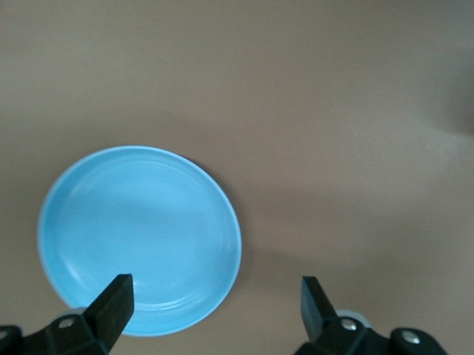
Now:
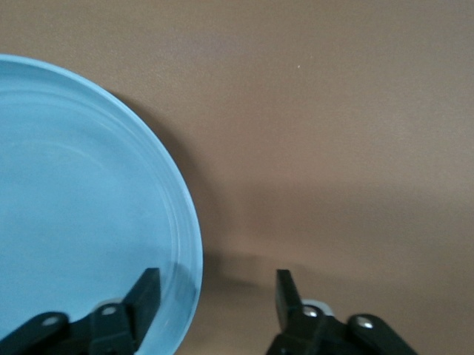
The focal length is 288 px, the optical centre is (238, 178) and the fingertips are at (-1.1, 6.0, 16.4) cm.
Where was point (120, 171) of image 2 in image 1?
[193, 201]
